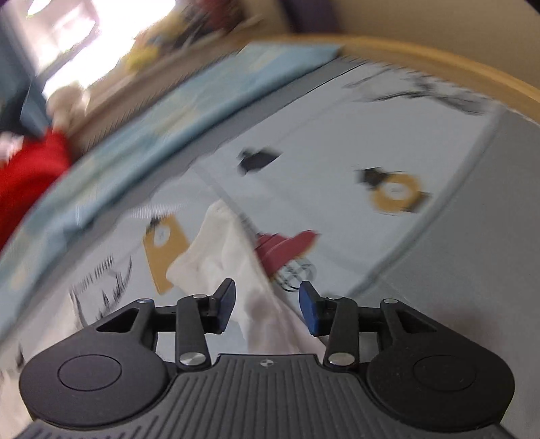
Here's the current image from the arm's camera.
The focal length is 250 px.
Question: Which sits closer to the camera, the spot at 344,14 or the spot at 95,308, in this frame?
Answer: the spot at 95,308

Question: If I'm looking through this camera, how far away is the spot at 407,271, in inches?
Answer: 7.2 inches

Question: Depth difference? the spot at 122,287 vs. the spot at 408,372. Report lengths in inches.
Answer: 9.5 inches

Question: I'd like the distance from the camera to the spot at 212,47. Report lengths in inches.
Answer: 37.4 inches

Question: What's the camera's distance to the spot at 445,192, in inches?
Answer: 8.2 inches

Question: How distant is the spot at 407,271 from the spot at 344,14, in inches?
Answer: 44.0 inches

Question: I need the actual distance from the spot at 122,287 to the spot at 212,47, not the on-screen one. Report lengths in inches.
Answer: 44.6 inches

